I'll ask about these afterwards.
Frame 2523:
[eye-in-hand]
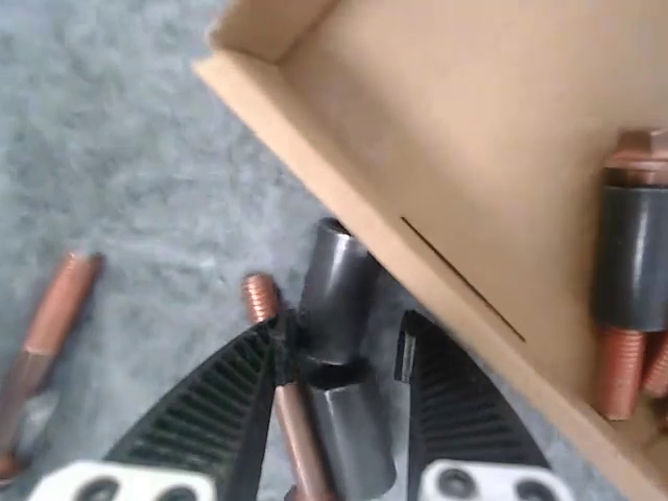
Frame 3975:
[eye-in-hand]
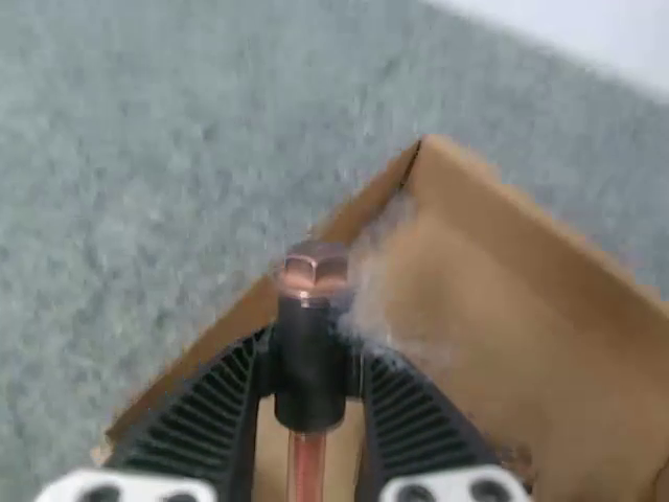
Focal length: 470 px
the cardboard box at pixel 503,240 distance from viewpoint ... 0.224 m.
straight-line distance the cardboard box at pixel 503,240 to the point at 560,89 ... 0.136 m.
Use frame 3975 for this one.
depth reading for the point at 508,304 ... 0.230 m.
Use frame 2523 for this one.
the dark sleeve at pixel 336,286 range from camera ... 0.131 m.
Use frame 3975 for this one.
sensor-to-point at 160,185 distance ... 0.252 m.
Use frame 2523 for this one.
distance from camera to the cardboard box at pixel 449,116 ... 0.137 m.
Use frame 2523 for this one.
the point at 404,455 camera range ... 0.156 m.
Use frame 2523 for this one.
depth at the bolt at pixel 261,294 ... 0.143 m.
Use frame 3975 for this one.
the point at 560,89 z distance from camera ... 0.298 m.
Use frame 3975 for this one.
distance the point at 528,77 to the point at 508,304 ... 0.156 m.
